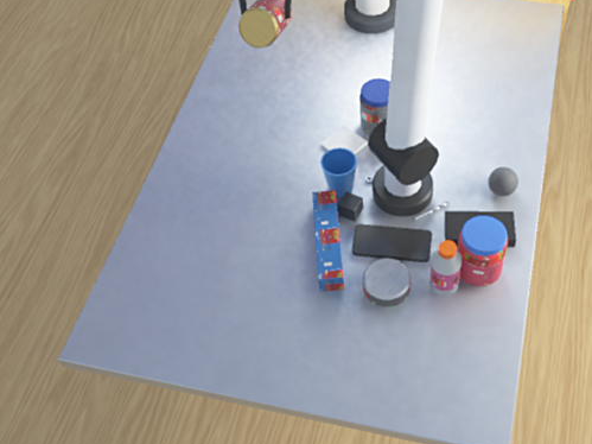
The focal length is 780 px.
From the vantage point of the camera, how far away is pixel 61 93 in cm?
273.4

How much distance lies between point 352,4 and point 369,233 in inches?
24.68

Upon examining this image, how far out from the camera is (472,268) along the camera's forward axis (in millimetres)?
1332

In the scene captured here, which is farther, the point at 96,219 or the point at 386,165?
the point at 96,219

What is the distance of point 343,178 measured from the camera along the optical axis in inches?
57.68

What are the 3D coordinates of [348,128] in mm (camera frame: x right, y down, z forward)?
(108, -192, 1617)

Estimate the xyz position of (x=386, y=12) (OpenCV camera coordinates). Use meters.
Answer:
(0.205, -0.476, 1.777)

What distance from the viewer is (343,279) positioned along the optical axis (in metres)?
1.374

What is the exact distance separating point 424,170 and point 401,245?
144 millimetres

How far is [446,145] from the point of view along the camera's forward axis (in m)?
1.575

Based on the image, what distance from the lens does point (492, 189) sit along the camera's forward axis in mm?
1462

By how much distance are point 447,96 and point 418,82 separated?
43.3 centimetres

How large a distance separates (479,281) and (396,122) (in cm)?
31.4

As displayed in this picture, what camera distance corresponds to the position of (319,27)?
5.970 ft

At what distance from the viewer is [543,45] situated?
1.715 m

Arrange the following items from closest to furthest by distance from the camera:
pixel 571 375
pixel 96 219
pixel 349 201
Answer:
pixel 349 201
pixel 571 375
pixel 96 219

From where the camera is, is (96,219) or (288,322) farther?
(96,219)
